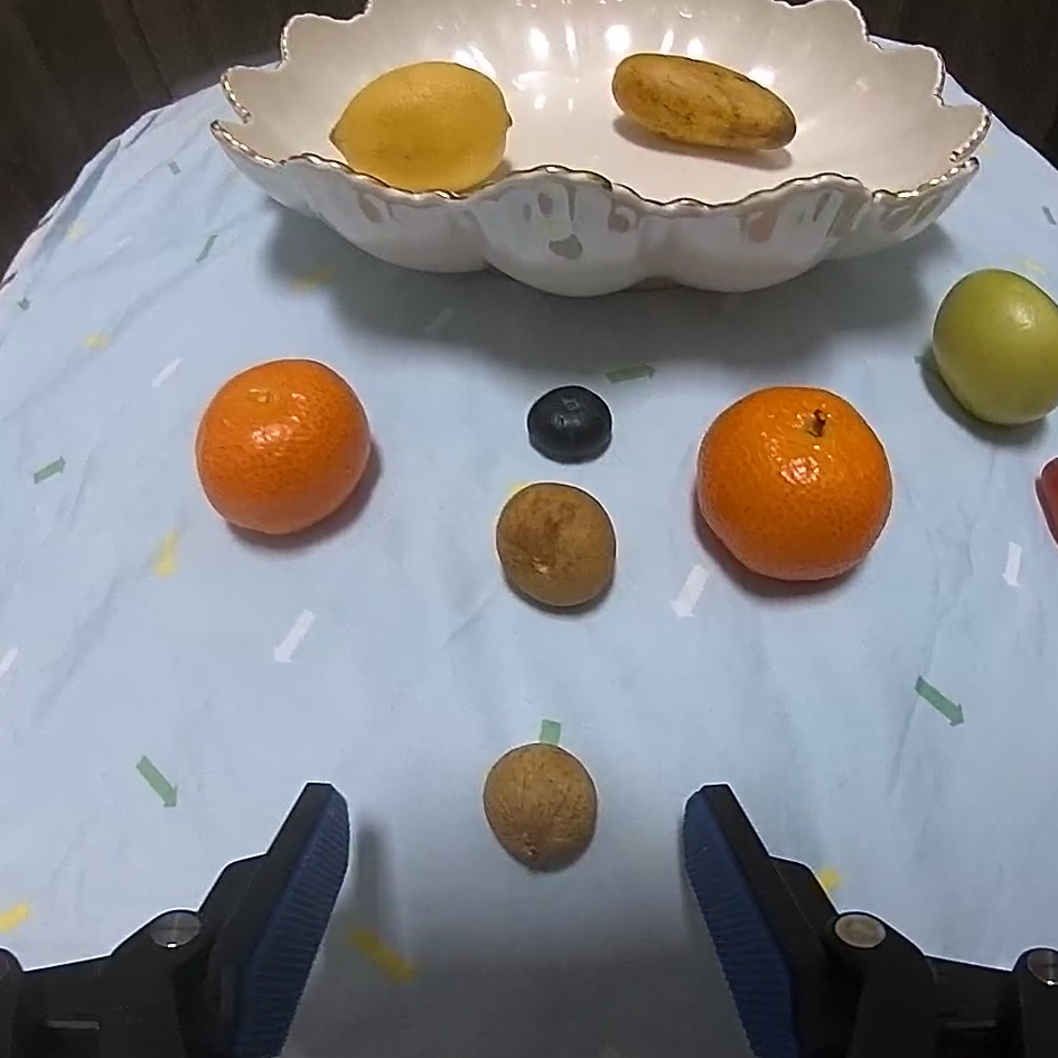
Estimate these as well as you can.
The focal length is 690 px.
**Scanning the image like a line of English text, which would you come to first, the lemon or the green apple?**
the lemon

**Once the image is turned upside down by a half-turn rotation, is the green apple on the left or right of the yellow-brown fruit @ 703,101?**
left

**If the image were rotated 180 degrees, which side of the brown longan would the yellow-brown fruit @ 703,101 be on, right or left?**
left

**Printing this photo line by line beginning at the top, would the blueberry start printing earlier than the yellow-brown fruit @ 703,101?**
no

